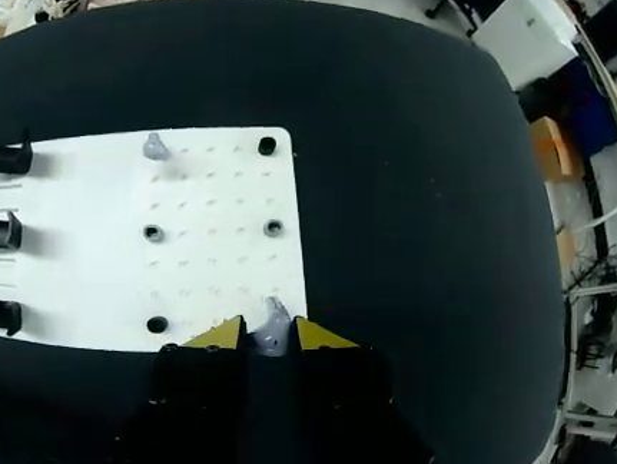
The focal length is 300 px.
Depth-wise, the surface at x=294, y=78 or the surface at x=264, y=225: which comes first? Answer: The nearer one is the surface at x=264, y=225.
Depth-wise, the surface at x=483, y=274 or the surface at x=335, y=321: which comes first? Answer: The nearer one is the surface at x=335, y=321.
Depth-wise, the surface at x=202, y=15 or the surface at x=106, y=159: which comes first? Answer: The nearer one is the surface at x=106, y=159.
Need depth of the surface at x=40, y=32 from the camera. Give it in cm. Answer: It's 17.7 cm away.
